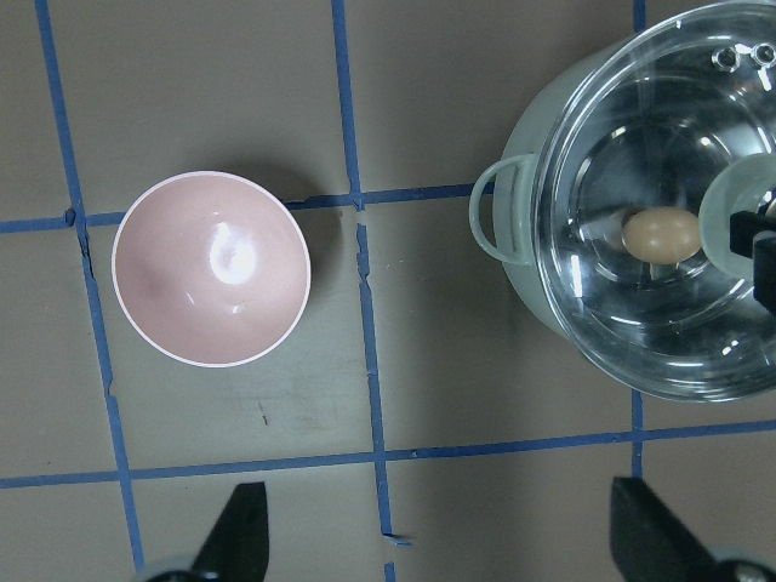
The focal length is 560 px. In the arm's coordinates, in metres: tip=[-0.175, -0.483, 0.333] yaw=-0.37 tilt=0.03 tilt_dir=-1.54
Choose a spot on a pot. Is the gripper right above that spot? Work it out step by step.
Pot: at (628, 164)
Spot straight below the gripper: (404, 305)
Offset right in the image ≈ 0.173 m
Offset up in the image ≈ 0.114 m
Image right, in the arm's axes = (cos(yaw), sin(yaw)) = (cos(-0.37), sin(-0.37)) = (0.932, -0.362)
Image up, in the arm's axes = (-sin(yaw), cos(yaw)) = (0.362, 0.932)
Move = offset right * image right + offset up * image up = 0.173 * (0.932, -0.362) + 0.114 * (0.362, 0.932) = (0.203, 0.044) m
Target = tip + move = (-0.175, -0.483) + (0.203, 0.044) = (0.028, -0.439) m
Distance to move = sqrt(0.203^2 + 0.044^2) = 0.208 m
Lined up (within 0.02 m)? 0.208 >= 0.02, so no
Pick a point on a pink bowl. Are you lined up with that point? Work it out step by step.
Pink bowl: at (211, 263)
Spot straight below the gripper: (404, 305)
Offset right in the image ≈ -0.164 m
Offset up in the image ≈ 0.043 m
Image right, in the arm's axes = (cos(yaw), sin(yaw)) = (cos(-0.37), sin(-0.37)) = (0.932, -0.362)
Image up, in the arm's axes = (-sin(yaw), cos(yaw)) = (0.362, 0.932)
Move = offset right * image right + offset up * image up = -0.164 * (0.932, -0.362) + 0.043 * (0.362, 0.932) = (-0.137, 0.099) m
Target = tip + move = (-0.175, -0.483) + (-0.137, 0.099) = (-0.312, -0.384) m
Distance to move = sqrt((-0.137)^2 + 0.099^2) = 0.169 m
Lined up (within 0.02 m)? 0.169 >= 0.02, so no
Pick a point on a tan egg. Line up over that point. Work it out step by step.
Tan egg: at (661, 235)
Spot straight below the gripper: (404, 305)
Offset right in the image ≈ 0.180 m
Offset up in the image ≈ 0.061 m
Image right, in the arm's axes = (cos(yaw), sin(yaw)) = (cos(-0.37), sin(-0.37)) = (0.932, -0.362)
Image up, in the arm's axes = (-sin(yaw), cos(yaw)) = (0.362, 0.932)
Move = offset right * image right + offset up * image up = 0.180 * (0.932, -0.362) + 0.061 * (0.362, 0.932) = (0.190, -0.008) m
Target = tip + move = (-0.175, -0.483) + (0.190, -0.008) = (0.015, -0.491) m
Distance to move = sqrt(0.190^2 + (-0.008)^2) = 0.190 m
Lined up already (within 0.02 m)? 0.190 >= 0.02, so no
